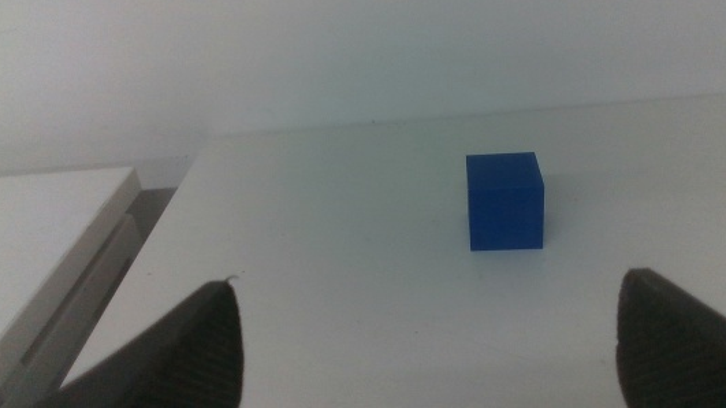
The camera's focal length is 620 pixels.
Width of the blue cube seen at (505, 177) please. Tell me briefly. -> The blue cube seen at (505, 177) is approximately 48mm in width.
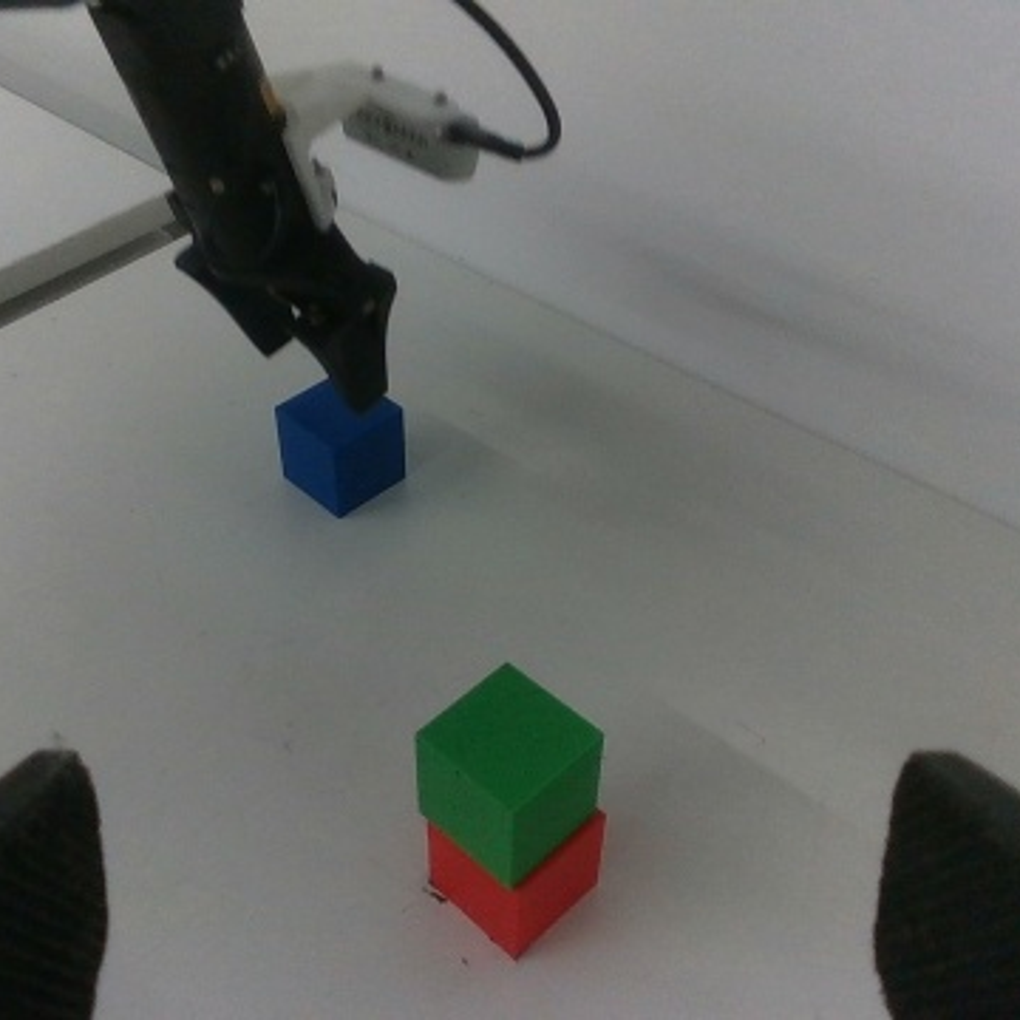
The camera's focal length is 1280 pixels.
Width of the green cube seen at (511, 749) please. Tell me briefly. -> The green cube seen at (511, 749) is approximately 66mm in width.
